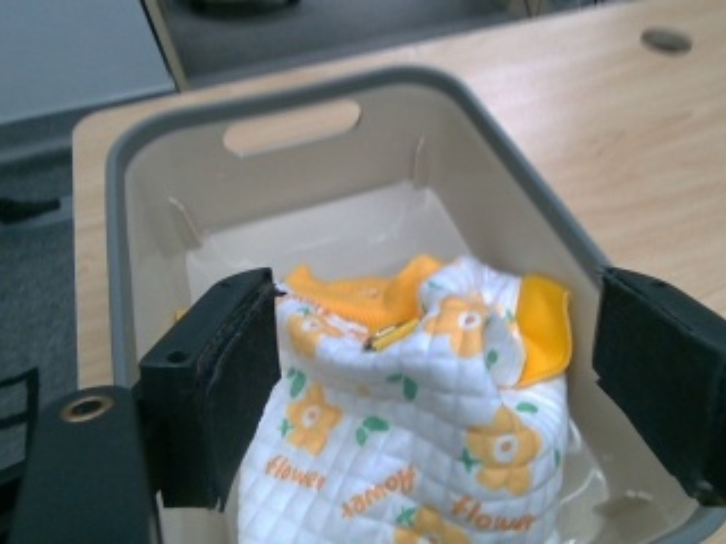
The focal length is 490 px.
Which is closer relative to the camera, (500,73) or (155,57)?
(500,73)

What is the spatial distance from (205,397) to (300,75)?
0.42 meters

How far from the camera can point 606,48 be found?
45.9 centimetres

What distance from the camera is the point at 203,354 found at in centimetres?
7.0

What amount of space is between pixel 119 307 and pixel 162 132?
117mm

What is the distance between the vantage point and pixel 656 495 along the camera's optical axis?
187 mm

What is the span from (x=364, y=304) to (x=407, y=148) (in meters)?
0.13

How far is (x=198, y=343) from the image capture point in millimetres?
72

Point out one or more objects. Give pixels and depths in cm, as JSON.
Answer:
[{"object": "cloth", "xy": [416, 418], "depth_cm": 18.1}]

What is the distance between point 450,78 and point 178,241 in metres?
0.19

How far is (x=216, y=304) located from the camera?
3.30 inches

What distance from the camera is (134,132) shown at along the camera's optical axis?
0.26 meters

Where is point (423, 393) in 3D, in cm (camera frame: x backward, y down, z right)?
(-17.3, 4.3, 2.1)

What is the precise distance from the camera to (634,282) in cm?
8.8

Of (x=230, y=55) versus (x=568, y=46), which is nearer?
(x=568, y=46)

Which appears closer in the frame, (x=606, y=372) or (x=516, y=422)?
(x=606, y=372)

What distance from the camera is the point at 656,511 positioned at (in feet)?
0.60

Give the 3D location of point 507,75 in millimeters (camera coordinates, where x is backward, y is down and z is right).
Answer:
(-435, -177, 130)
